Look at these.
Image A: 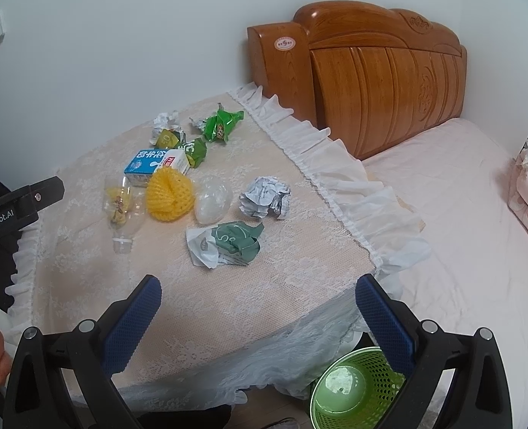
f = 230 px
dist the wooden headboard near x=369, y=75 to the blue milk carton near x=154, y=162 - 26.2 inches.
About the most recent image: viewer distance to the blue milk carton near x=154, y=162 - 14.3 inches.
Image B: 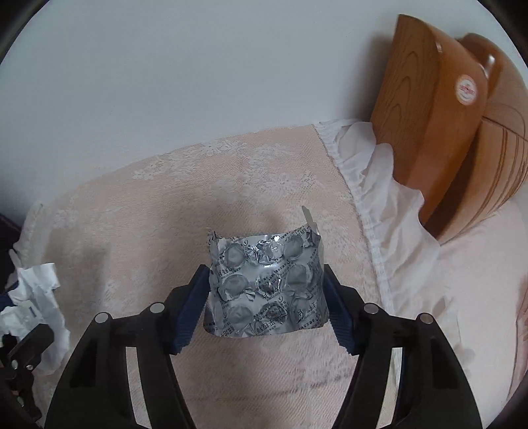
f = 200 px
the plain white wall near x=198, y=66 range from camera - 6.3 inches.
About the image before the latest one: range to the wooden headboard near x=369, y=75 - 23.2 inches.
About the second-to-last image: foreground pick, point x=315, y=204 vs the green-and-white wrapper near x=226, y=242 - The green-and-white wrapper near x=226, y=242.
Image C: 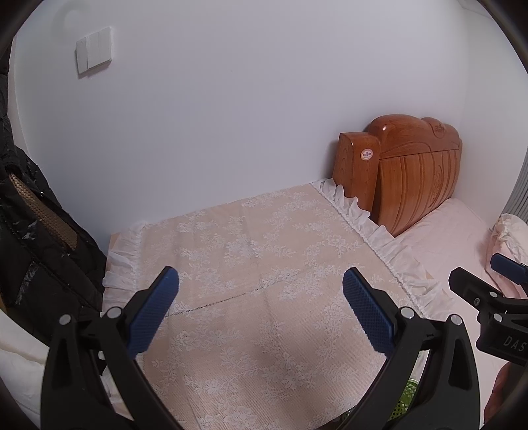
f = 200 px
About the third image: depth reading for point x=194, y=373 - 9.8 inches.
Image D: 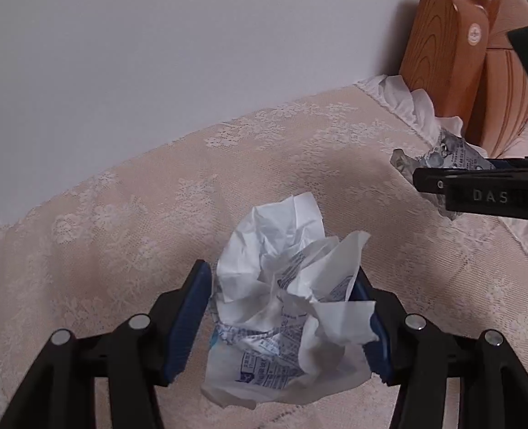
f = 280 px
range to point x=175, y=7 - 7.6 inches.
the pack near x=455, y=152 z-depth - 7.6 inches.
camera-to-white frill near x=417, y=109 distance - 13.5 inches.
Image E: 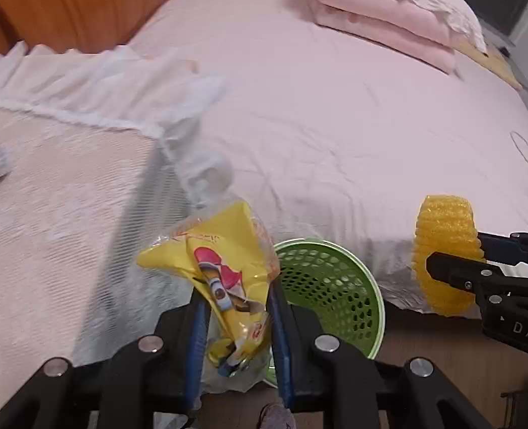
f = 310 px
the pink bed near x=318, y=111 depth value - 29.7 inches.
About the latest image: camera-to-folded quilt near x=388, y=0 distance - 33.4 inches.
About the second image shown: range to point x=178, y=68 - 6.1 inches.
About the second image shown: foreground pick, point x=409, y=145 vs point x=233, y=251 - Point x=233, y=251.
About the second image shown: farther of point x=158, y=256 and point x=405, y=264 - Point x=158, y=256.
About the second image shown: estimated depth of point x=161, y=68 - 5.9 inches.
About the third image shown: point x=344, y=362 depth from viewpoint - 10.1 inches.
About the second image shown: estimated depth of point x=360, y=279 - 6.2 inches.
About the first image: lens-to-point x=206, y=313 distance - 9.7 inches.
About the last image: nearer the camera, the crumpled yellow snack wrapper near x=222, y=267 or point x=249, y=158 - The crumpled yellow snack wrapper near x=222, y=267.
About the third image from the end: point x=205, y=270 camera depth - 16.6 inches.
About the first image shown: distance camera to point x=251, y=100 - 21.1 inches.
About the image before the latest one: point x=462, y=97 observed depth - 13.4 inches.
